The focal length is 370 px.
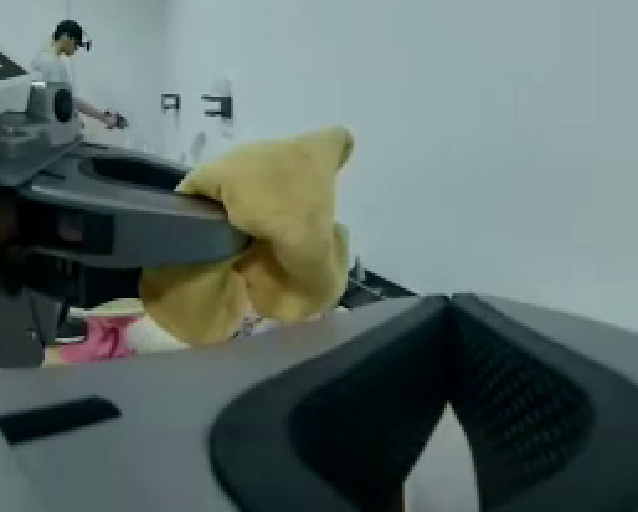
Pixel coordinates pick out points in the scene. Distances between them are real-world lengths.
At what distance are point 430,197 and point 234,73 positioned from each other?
1.161 metres

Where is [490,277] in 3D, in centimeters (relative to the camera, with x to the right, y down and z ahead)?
(30.5, 5.3, 66.1)

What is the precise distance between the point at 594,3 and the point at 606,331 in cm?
55.2

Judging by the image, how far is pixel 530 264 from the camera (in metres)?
0.581

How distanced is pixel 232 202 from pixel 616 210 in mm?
520

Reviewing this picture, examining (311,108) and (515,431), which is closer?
(515,431)

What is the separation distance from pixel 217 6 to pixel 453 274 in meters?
1.697

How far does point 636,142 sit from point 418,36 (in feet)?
1.582

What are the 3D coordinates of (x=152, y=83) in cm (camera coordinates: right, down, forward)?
(-146.6, -131.1, 298.7)

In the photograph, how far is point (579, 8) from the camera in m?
0.369

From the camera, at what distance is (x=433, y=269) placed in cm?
78.0

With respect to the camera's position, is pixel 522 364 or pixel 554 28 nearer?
pixel 522 364

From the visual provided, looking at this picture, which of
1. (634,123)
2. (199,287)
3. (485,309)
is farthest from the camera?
(634,123)

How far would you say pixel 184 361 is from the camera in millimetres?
86

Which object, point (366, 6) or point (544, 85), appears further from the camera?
point (366, 6)

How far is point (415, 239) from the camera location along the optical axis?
0.802m

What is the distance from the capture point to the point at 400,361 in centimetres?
9.7

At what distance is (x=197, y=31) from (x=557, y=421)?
2.334m

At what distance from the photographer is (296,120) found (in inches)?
44.41

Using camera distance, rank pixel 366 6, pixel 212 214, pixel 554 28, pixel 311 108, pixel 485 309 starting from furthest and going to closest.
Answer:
pixel 311 108, pixel 366 6, pixel 554 28, pixel 212 214, pixel 485 309

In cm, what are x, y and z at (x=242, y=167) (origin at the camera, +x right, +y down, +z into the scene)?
(-3.5, -3.8, 17.2)

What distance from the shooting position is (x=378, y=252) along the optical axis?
922 mm

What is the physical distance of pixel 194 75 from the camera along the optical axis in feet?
6.574
